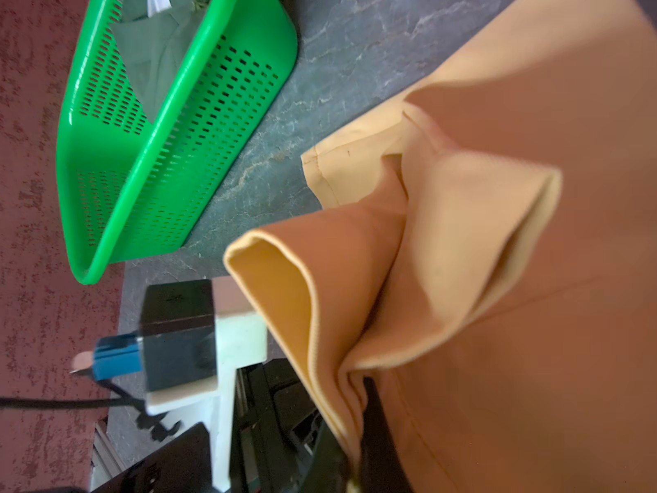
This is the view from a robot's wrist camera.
Would the spot at pixel (99, 454) be farther from the viewpoint than the spot at pixel (149, 28)? Reply YES or NO.
YES
Along the optical axis, what's the offset from the spot at pixel (366, 98) to the spot at pixel (111, 229)?
4.6 centimetres
The bright green perforated basket at (198, 150) and the spot at pixel (37, 385): which is further from the camera?
The spot at pixel (37, 385)
Depth reading at the spot at pixel (53, 132)?
46.2 centimetres
the camera and the spot at pixel (52, 338) more than 28 centimetres apart? Reply YES or NO.
YES
Could you work out the distance between the spot at pixel (366, 98) and the bright green perforated basket at (198, 150)?
16.3 centimetres
Tell me how far it is between the spot at pixel (53, 132) and the spot at pixel (52, 338).
31.3 centimetres
